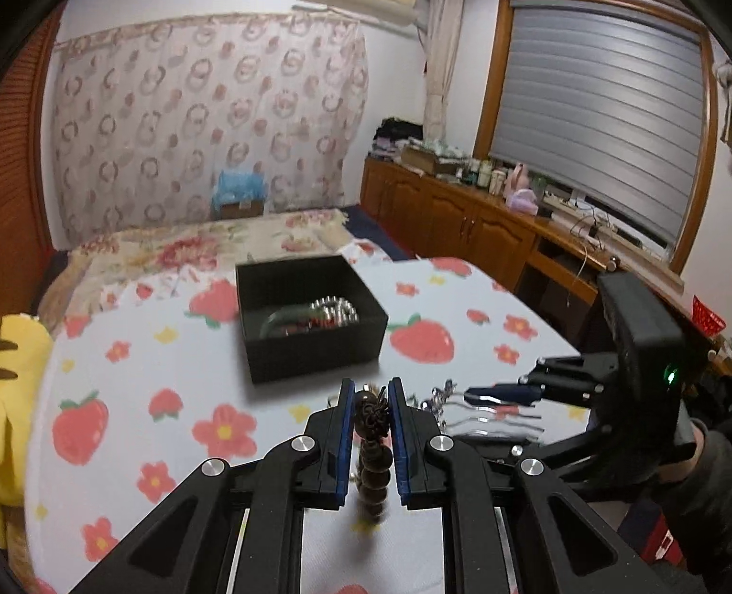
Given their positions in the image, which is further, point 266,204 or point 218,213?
point 266,204

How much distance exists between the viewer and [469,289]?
1.465 ft

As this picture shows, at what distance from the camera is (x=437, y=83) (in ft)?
5.616

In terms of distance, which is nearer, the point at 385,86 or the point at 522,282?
the point at 522,282

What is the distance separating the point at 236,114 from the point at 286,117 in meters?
0.349

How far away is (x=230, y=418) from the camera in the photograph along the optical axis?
0.689ft

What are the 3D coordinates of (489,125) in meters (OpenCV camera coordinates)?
(0.834, -1.198, 1.646)

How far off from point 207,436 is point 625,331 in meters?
0.289

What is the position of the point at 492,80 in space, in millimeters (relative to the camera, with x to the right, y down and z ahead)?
(842, -1491, 1460)

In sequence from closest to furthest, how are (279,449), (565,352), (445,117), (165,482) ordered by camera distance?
1. (279,449)
2. (165,482)
3. (565,352)
4. (445,117)

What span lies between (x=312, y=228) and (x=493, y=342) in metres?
1.109

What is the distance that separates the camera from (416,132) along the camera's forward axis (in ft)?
6.432

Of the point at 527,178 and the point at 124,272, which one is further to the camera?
the point at 527,178

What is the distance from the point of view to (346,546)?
0.459ft

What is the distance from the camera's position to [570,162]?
1.269 m

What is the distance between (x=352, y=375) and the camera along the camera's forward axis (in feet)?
0.892

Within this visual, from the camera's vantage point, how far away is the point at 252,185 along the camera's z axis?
5.961 feet

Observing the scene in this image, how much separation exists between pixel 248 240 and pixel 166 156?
3.655 ft

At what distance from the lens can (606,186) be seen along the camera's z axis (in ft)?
3.654

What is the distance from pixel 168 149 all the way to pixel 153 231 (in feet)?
2.614

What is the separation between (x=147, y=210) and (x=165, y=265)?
108.4 centimetres

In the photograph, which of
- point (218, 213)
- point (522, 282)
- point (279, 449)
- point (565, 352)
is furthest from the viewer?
point (218, 213)

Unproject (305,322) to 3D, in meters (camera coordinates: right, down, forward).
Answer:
(-0.064, 0.026, 0.305)
